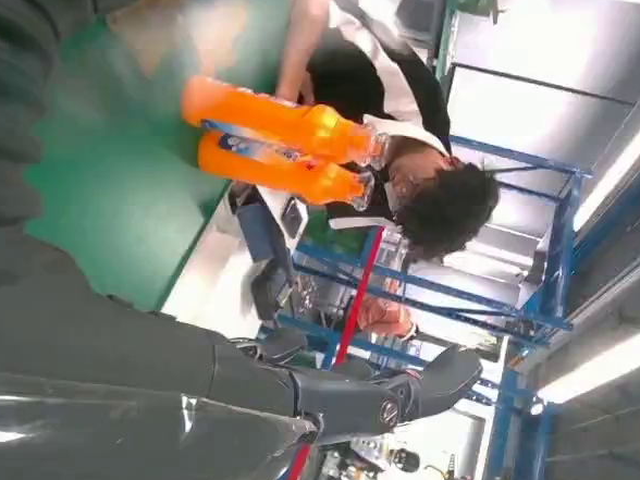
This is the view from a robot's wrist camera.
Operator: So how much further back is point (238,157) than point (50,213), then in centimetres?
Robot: 20.3 cm
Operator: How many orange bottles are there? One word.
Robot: Two
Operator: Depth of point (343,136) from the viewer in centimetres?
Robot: 68.7 cm
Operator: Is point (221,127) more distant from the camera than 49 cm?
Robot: Yep
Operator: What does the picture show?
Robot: A sideways view of a workspace with orange bottles by a green surface, a dark-haired person leaning near them, dark robotic parts in the foreground and blue metal frames behind.
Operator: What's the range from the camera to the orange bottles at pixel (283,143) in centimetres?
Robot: 68.8 cm
